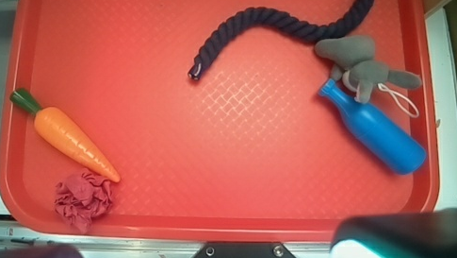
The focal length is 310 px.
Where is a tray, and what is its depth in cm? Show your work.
Position in the image: (214, 219)
Edge pixels: (6, 84), (432, 90)
Size in pixels = √((432 − 6)² + (90 − 84)²) = 426 px
Actual size ≈ 41.0 cm
Distance = focal length × actual size / size in pixels = 310 × 41.0 / 426 = 29.8 cm
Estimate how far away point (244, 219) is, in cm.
28.4
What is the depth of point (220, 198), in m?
0.29
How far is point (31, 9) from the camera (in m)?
0.30
